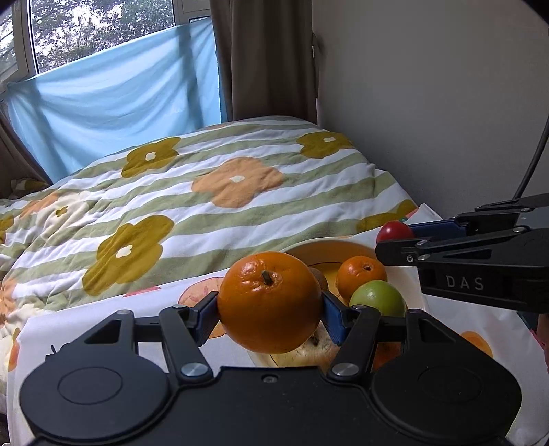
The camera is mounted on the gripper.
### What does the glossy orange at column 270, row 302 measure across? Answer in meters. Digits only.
0.053

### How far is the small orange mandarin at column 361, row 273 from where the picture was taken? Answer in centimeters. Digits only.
25.1

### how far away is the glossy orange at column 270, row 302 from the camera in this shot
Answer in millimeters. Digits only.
115

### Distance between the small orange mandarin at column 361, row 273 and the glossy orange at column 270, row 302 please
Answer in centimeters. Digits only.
16.5

